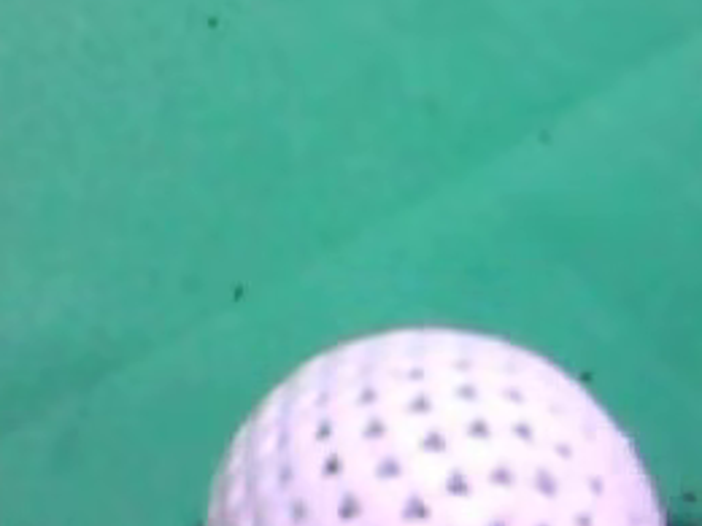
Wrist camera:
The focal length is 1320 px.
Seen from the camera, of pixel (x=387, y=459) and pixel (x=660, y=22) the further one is pixel (x=660, y=22).
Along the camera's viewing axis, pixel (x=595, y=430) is 10.8 centimeters out.
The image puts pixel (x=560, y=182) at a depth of 14.0 centimeters.
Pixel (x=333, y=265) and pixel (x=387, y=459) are 4.0 centimeters apart.
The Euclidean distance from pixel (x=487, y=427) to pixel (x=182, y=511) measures 4.8 centimeters.
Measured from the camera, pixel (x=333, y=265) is 14.0 centimeters away.
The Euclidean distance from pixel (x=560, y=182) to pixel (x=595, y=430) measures 3.9 centimeters.
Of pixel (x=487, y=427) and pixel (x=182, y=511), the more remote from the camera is pixel (x=182, y=511).
